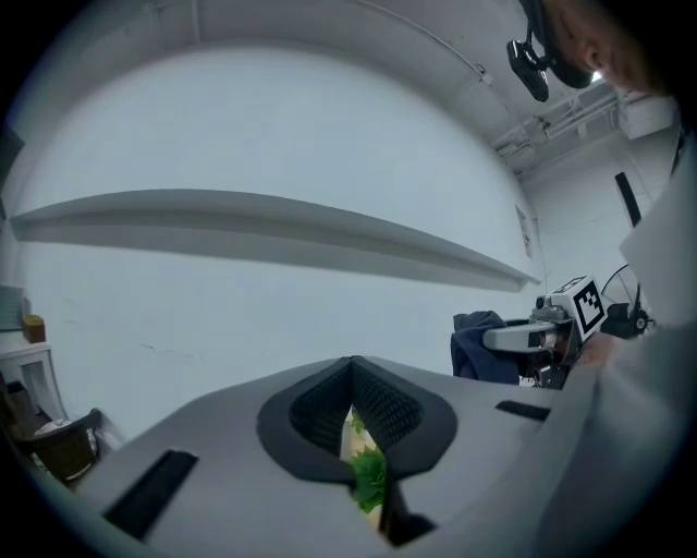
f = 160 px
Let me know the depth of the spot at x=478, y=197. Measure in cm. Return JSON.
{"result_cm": 79.2}
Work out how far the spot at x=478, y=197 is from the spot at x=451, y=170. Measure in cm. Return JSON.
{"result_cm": 26.8}
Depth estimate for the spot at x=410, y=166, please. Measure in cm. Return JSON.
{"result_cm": 58.6}
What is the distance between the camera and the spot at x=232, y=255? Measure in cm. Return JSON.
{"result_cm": 47.3}
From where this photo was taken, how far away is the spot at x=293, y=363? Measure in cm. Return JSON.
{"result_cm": 50.4}
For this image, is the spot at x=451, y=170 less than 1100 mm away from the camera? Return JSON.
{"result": true}
